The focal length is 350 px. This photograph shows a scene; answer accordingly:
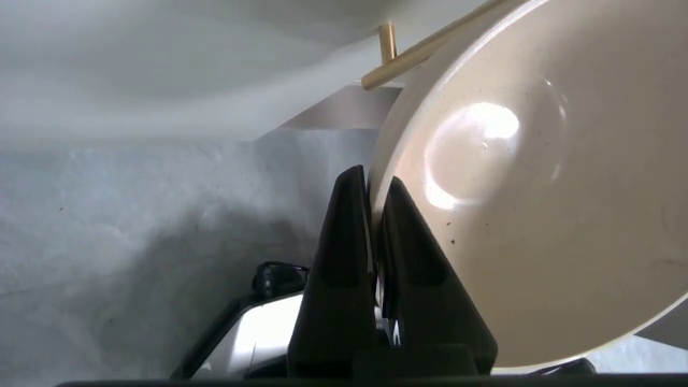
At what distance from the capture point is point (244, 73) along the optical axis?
0.25 metres

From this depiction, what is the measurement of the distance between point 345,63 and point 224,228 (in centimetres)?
57.3

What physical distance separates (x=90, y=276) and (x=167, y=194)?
19.7 centimetres

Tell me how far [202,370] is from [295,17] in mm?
514

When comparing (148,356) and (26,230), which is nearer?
(26,230)

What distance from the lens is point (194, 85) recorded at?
0.840 feet

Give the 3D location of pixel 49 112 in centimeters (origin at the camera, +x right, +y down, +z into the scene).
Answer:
(-22.7, -6.7, 27.2)

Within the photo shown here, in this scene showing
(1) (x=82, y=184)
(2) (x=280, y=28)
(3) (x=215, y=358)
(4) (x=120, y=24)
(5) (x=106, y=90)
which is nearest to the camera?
(4) (x=120, y=24)

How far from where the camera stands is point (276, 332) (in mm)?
545

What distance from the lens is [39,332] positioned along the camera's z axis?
1.977ft

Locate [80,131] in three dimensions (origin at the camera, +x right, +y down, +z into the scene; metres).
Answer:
(-0.266, -0.067, 0.356)

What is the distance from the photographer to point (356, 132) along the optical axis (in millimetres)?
889

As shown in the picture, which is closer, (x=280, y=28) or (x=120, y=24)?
(x=120, y=24)

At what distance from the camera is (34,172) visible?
1.950 ft

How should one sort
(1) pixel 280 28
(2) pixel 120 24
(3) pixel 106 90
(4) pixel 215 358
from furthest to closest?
(4) pixel 215 358, (3) pixel 106 90, (1) pixel 280 28, (2) pixel 120 24

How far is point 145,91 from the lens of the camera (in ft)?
0.84

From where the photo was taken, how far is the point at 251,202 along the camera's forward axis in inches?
30.33

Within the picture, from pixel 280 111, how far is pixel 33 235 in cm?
52.4

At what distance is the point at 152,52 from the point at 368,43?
12.5 cm

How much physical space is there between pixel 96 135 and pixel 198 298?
0.44m

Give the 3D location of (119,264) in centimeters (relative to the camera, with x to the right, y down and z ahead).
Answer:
(-41.6, 12.6, 65.7)

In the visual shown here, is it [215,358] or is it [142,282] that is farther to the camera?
[142,282]

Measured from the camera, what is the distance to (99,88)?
0.767 ft
